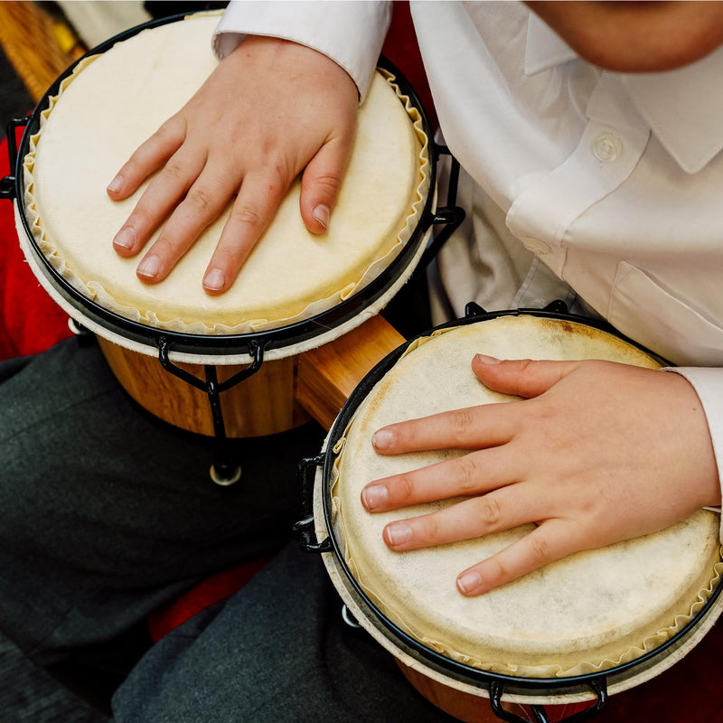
Seen from the camera, the drum head located at (237, 310) lies at a depth of 53 centimeters.
Straight-line distance, the drum head located at (237, 310) to point (466, 105): 15 centimeters.
Point (555, 257) lies at roughly 55 centimeters from the camera.
Ranking point (466, 105) and point (534, 562) by depth, the farther comes out as point (466, 105).
In the real scene, point (70, 224) and point (555, 257) are separated by 23 centimeters, point to point.
The photo places point (70, 224) at a depth of 55 centimeters.
